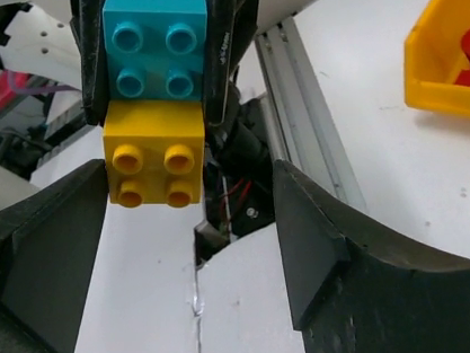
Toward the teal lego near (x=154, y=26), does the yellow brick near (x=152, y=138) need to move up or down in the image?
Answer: Up
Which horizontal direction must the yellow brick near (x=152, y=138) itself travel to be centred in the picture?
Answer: Right
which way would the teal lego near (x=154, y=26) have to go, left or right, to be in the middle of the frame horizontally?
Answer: Right
